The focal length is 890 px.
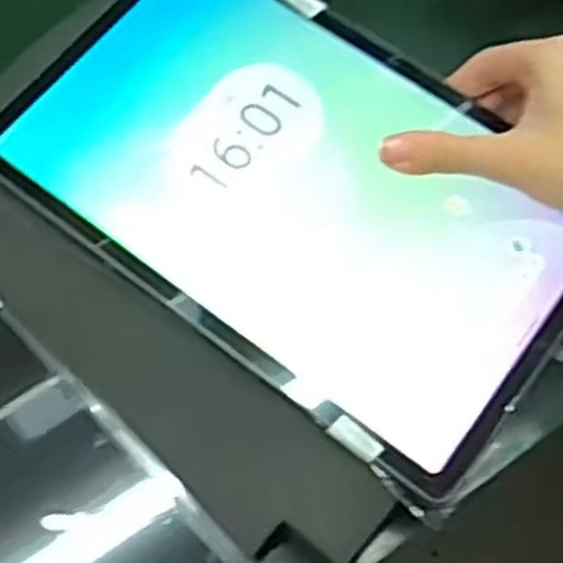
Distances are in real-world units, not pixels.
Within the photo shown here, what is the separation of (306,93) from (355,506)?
0.19 m

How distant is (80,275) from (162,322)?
0.04m

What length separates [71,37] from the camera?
431 mm

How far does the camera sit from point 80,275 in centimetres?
37.7

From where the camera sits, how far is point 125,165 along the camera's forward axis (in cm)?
40.0

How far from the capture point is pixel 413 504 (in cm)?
34.8

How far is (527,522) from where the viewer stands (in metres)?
1.15

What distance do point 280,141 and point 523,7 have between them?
0.21 metres

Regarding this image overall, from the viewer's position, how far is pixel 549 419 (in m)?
0.42

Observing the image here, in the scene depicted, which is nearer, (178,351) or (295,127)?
(178,351)

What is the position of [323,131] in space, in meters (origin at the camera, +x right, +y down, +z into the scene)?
(0.018, -0.068, 0.413)

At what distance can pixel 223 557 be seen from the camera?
32.7 centimetres

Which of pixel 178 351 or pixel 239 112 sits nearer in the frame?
pixel 178 351

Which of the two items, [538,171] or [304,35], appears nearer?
[538,171]

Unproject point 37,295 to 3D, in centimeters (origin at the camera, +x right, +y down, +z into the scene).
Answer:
(-10.5, 0.6, 37.5)

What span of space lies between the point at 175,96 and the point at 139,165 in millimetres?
38

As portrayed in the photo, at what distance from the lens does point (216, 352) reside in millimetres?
370

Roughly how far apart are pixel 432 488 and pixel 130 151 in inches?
7.65

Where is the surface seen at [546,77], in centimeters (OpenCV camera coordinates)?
(10.6, -8.3, 38.1)

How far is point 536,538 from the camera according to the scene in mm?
1138

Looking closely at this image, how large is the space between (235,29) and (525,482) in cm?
86.3
